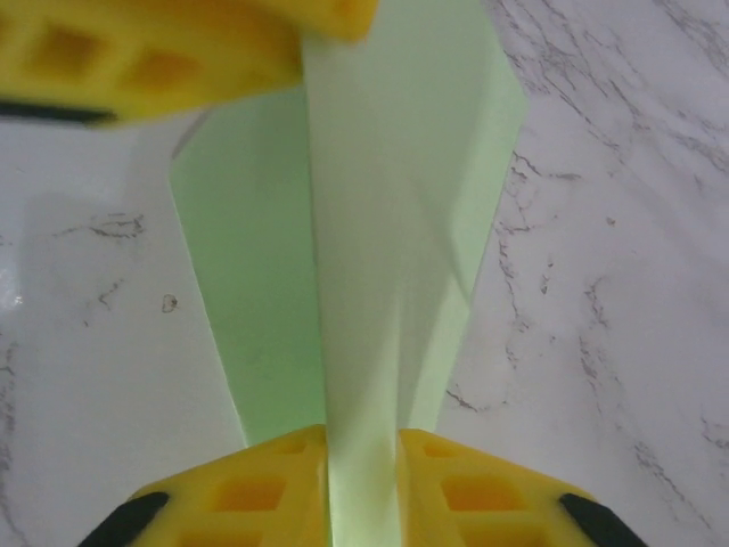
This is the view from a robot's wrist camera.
How far is the spot at pixel (x=21, y=274) from where the picture was taken? [mm] Roughly is fine. Answer in JSON.
Answer:
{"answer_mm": 113}
How far is the spot at pixel (x=291, y=285) from where the picture was taken? [mm] Roughly is fine. Answer in JSON.
Answer:
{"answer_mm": 125}
How far is the spot at pixel (x=637, y=123) from where the picture was taken? [mm] Roughly is fine. Answer in JSON.
Answer:
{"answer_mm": 190}
How far is the spot at pixel (x=226, y=143) from where the picture was taken? [mm] Roughly is fine. Answer in JSON.
Answer:
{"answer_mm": 138}
How far is the spot at pixel (x=279, y=310) from where the picture was taken? [mm] Roughly is fine. Answer in JSON.
Answer:
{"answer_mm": 122}
How far is the spot at pixel (x=289, y=498) from where the picture was taken? [mm] Roughly is fine. Answer in JSON.
Answer:
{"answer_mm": 63}
Tell me the distance from the viewpoint to the spot at pixel (x=270, y=274). [mm] Roughly is fine. Answer in JSON.
Answer:
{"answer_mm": 125}
